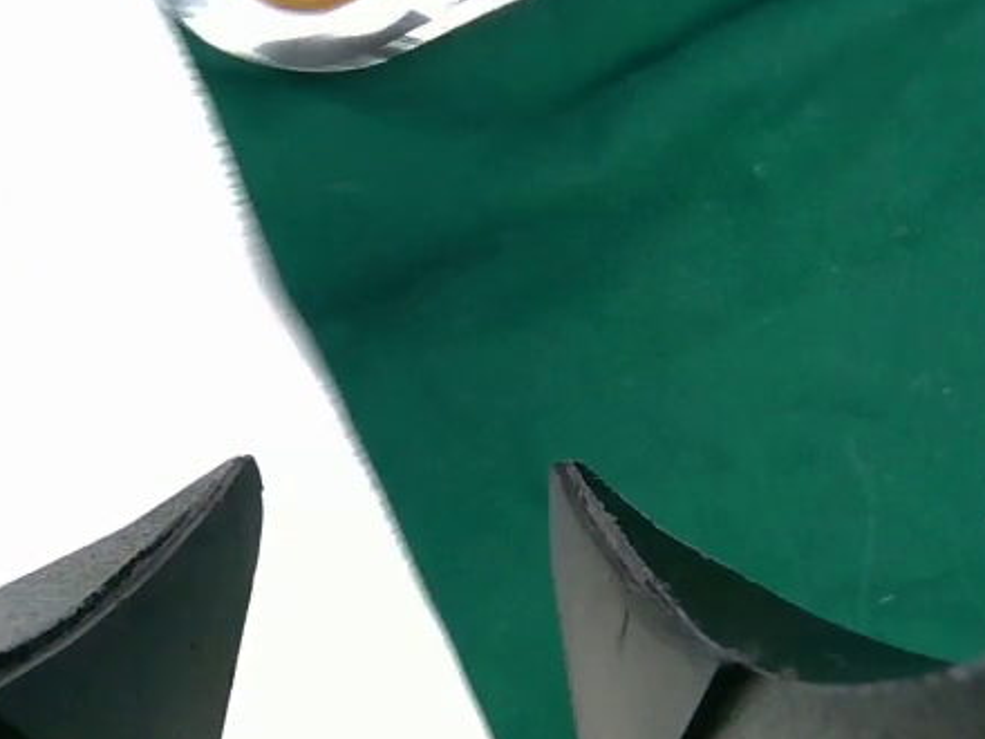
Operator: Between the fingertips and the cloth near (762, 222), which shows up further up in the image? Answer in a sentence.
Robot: In the image, the cloth near (762, 222) appears further up.
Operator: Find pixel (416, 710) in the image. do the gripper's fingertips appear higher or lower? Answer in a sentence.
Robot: In the image, the gripper's fingertips appear higher than pixel (416, 710).
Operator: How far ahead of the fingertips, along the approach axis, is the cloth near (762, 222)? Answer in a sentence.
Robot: Moving straight along its axis, the tool tip reaches the level of the cloth near (762, 222) after 9.9 cm.
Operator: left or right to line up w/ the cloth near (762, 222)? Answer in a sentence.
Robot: In this image, the cloth near (762, 222) sits on the gripper's right.
